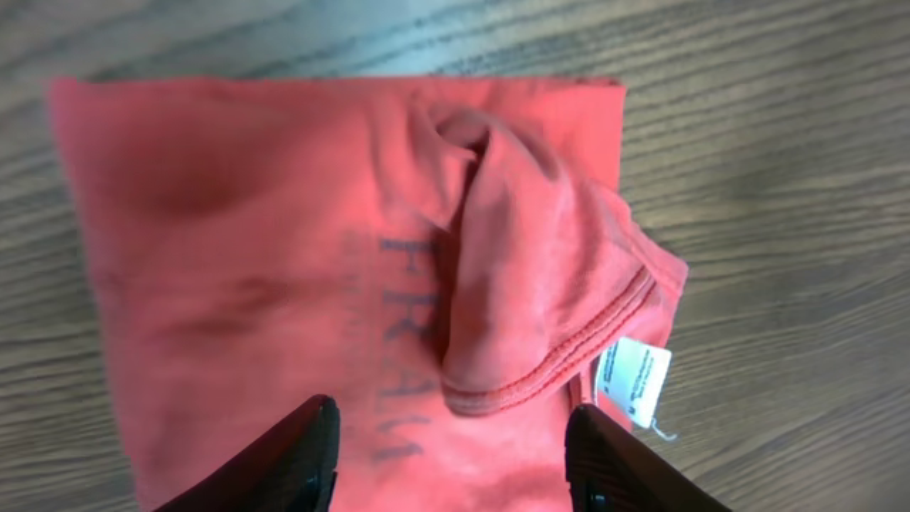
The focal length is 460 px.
sideways move needed to align with the fabric @ [367, 243]? Answer in centimetres.
3.6 cm left, more or less.
What's the z-distance of the fabric @ [367, 243] from the camera? Answer in centimetres.
The fabric @ [367, 243] sits about 18.8 cm away.
